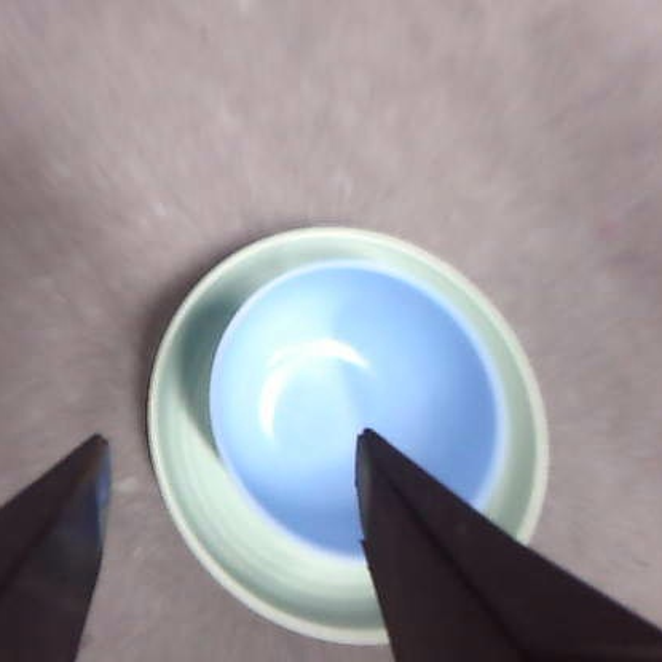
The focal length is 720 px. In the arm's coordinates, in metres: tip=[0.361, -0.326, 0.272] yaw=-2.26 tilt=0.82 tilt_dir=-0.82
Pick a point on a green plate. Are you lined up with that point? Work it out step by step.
Green plate: pixel (316, 594)
Where the gripper would land if lowered straight down: (168, 572)
Offset right in the picture ≈ 0.069 m
Offset up in the picture ≈ -0.009 m
Picture right, in the arm's axes = (cos(yaw), sin(yaw)) = (cos(-2.26), sin(-2.26)) = (-0.636, -0.772)
Picture up, in the arm's axes = (-sin(yaw), cos(yaw)) = (0.772, -0.636)
Move = offset right * picture right + offset up * picture up = 0.069 * (-0.636, -0.772) + (-0.009) * (0.772, -0.636) = (-0.051, -0.048) m
New position = tip + move = (0.361, -0.326) + (-0.051, -0.048) = (0.310, -0.374) m
Length of the move = sqrt((-0.051)^2 + (-0.048)^2) = 0.070 m
Lined up (within 0.02 m)? 0.070 >= 0.02, so no
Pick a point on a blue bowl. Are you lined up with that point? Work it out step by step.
Blue bowl: pixel (342, 350)
Where the gripper would land if lowered straight down: (168, 572)
Offset right in the picture ≈ 0.090 m
Offset up in the picture ≈ 0.112 m
Picture right, in the arm's axes = (cos(yaw), sin(yaw)) = (cos(-2.26), sin(-2.26)) = (-0.636, -0.772)
Picture up, in the arm's axes = (-sin(yaw), cos(yaw)) = (0.772, -0.636)
Move = offset right * picture right + offset up * picture up = 0.090 * (-0.636, -0.772) + 0.112 * (0.772, -0.636) = (0.029, -0.141) m
New position = tip + move = (0.361, -0.326) + (0.029, -0.141) = (0.390, -0.467) m
Length of the move = sqrt(0.029^2 + (-0.141)^2) = 0.144 m
Lined up (within 0.02 m)? 0.144 >= 0.02, so no
